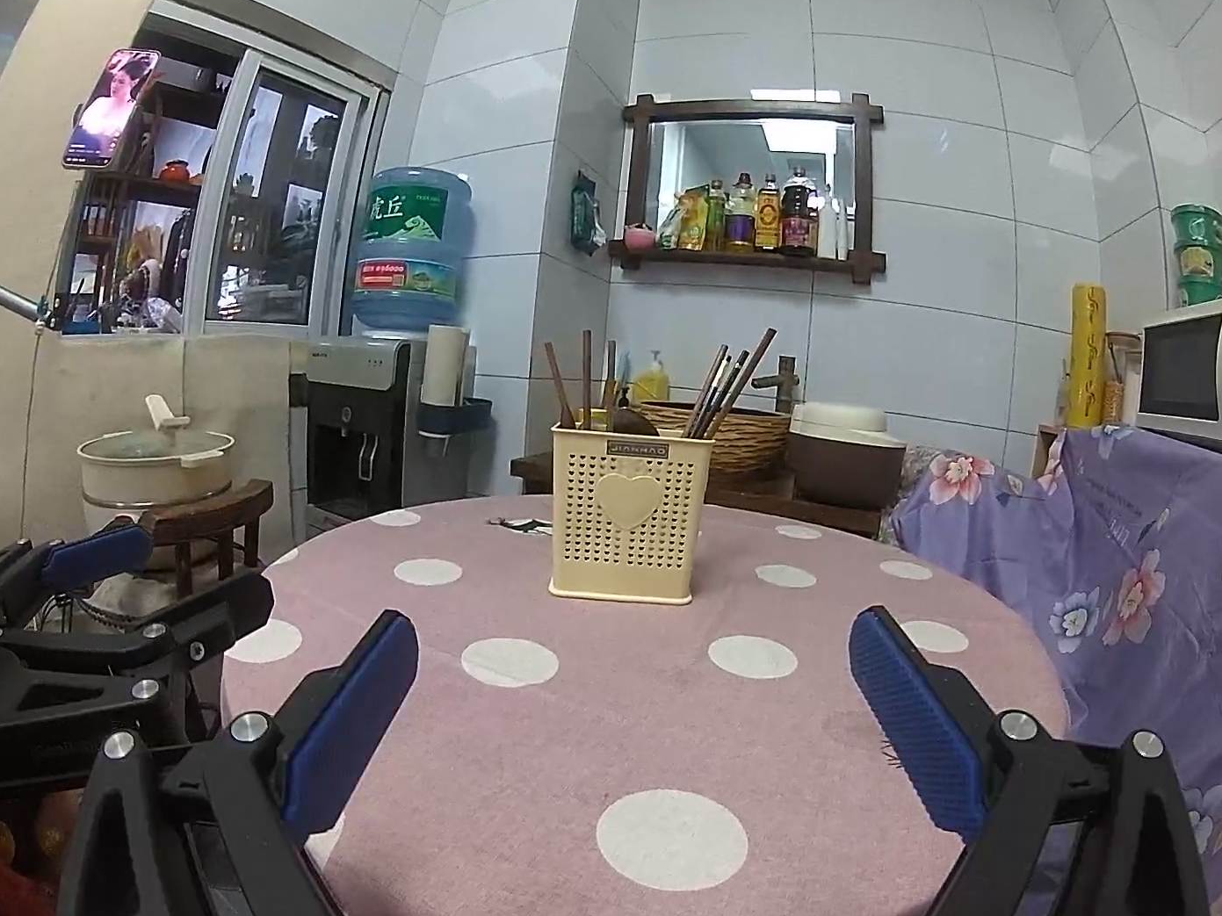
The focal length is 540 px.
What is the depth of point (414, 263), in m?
1.066
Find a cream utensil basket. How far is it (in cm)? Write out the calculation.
Location: (629, 496)
Endpoints: (553, 511), (699, 523)
Size in pixels = √((699 - 553)² + (523 - 511)²) = 146 px
Physical size ≈ 12.9 cm
Depth = focal length × physical size / size in pixels = 540 × 12.9 / 146 = 47.7 cm
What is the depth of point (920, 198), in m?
1.205
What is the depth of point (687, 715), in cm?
31.2
